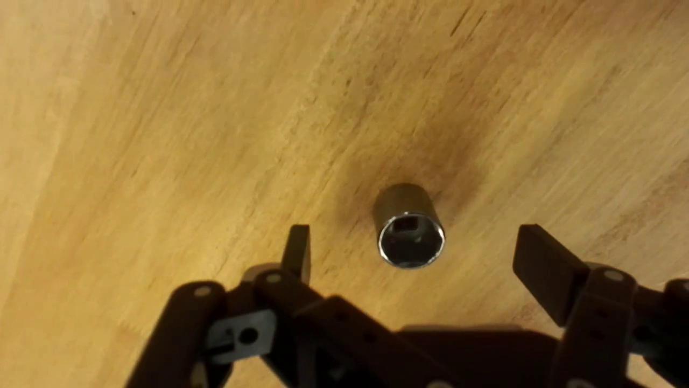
### How long would the small shiny hollow metal cylinder near x=410, y=230 be if I held it up to a ruler (cm)?
4 cm.

### More than 4 cm wide: is that true of the small shiny hollow metal cylinder near x=410, y=230? Return a boolean.
False

